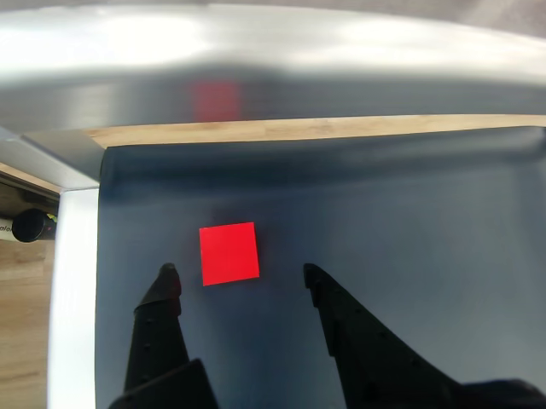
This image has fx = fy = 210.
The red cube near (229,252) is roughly 3.0 cm across.
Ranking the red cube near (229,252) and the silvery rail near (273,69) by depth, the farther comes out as the red cube.
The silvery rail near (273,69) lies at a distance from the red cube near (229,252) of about 8.6 cm.
